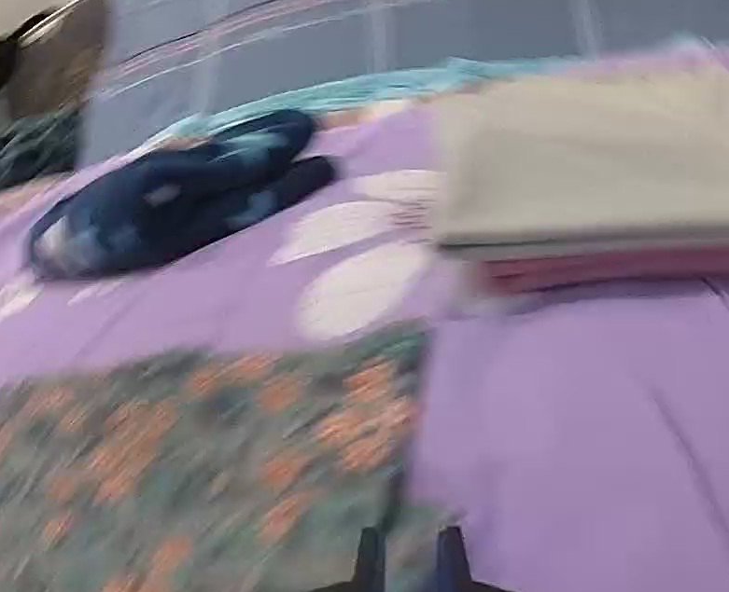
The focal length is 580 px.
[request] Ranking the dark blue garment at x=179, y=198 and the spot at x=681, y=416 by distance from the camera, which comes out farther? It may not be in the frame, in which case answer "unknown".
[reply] the dark blue garment at x=179, y=198
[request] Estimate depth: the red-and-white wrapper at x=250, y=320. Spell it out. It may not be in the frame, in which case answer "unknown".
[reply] unknown
